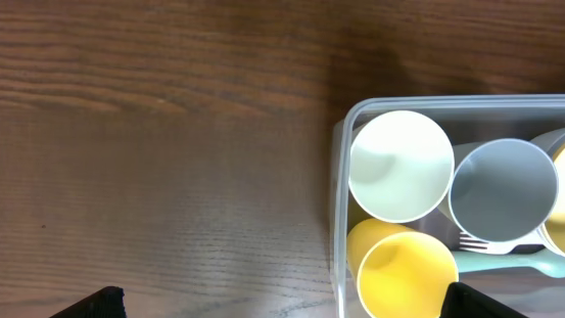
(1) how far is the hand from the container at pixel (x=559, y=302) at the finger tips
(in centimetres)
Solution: 40.5
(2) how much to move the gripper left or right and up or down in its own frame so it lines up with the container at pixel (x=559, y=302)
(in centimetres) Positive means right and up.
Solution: [30.1, -19.4]
